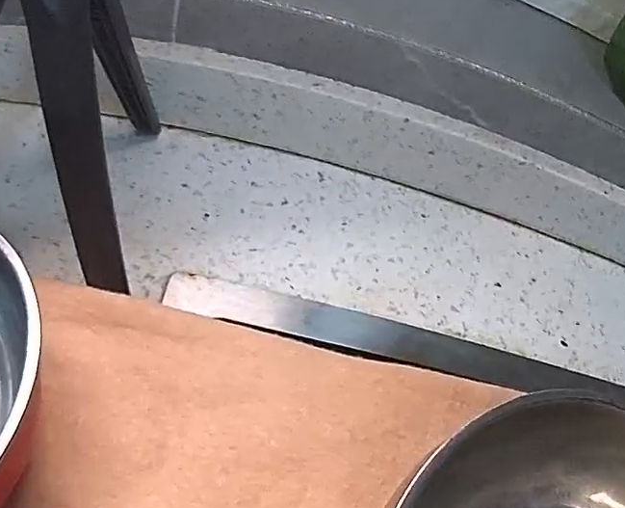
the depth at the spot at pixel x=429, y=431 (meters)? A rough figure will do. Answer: 0.21 m.
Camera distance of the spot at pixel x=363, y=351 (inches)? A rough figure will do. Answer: 10 in.
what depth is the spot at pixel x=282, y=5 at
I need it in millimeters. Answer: 279 mm.
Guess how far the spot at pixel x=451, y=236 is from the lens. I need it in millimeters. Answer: 327 mm.
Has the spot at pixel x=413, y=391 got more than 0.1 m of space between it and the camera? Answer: Yep.
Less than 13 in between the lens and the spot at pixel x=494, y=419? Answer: Yep.
